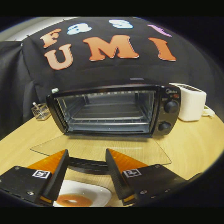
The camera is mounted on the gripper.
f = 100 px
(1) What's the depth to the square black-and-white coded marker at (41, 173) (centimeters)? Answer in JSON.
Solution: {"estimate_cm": 5}
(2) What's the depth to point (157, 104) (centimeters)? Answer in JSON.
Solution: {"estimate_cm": 23}
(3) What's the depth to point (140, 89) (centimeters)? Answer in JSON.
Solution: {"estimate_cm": 23}
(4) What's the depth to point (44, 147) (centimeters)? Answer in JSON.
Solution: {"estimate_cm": 29}
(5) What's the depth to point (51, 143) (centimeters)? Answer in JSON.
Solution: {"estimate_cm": 31}
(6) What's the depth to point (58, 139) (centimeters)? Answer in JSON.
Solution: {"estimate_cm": 34}
